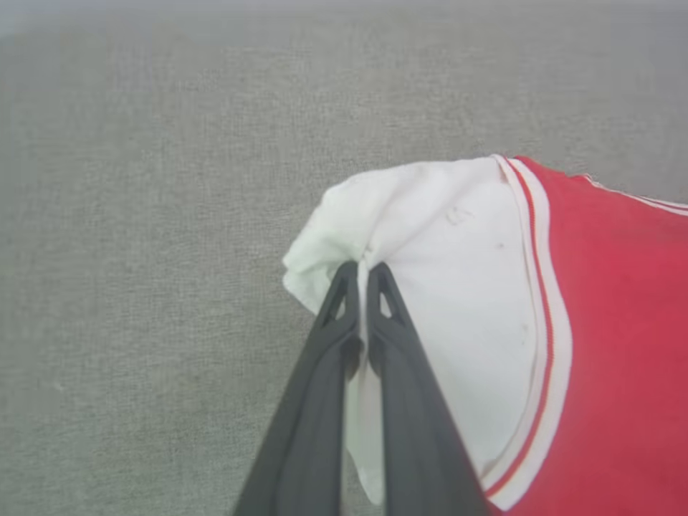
**Question:** Estimate the camera's range to point (x=254, y=70). I need it in centimetres. Digits only.
**Answer:** 26.1

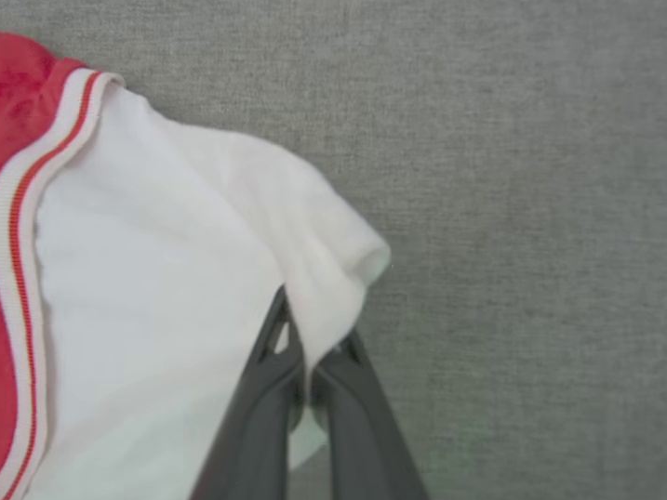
**Question:** Estimate the camera's range to point (x=205, y=102). I need it in centimetres. Digits only.
**Answer:** 15.3

